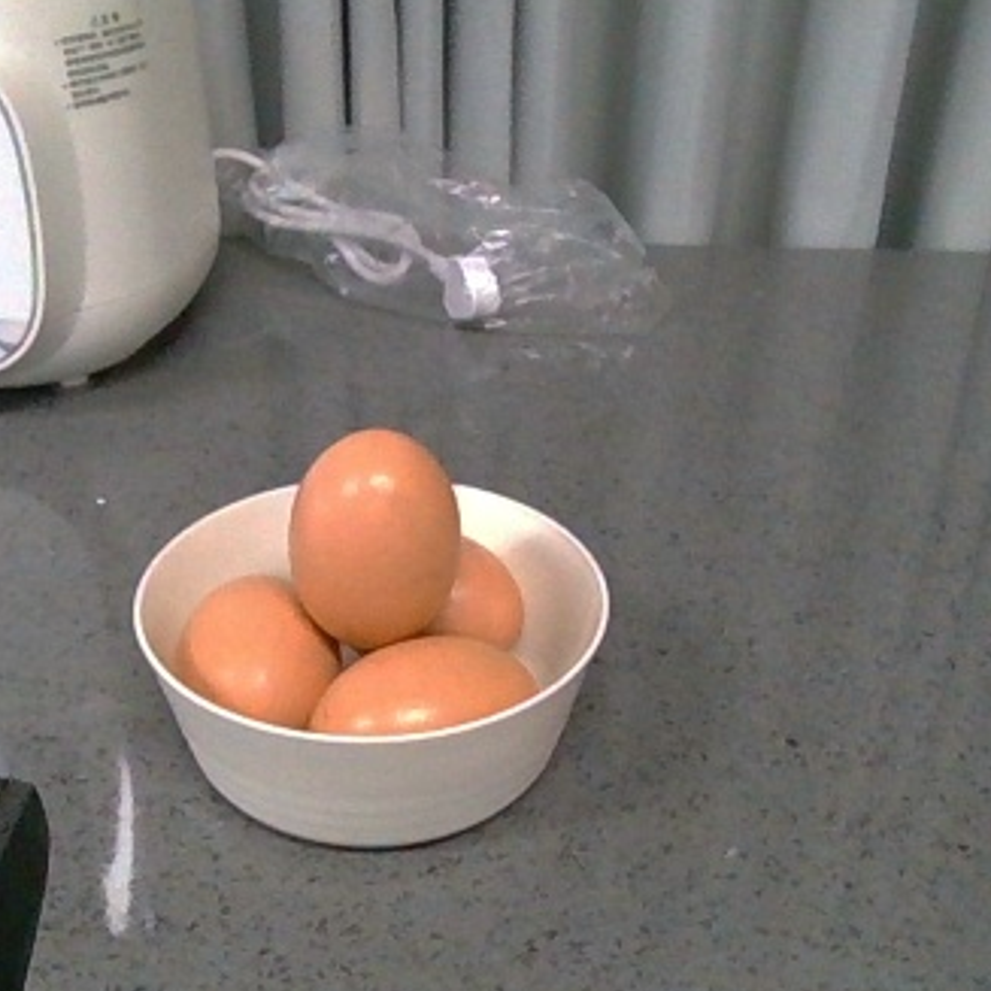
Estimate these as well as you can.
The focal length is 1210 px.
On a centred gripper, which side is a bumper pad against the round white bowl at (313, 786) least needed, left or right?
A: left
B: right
B
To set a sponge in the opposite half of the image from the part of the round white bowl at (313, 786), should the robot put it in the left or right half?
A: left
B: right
B
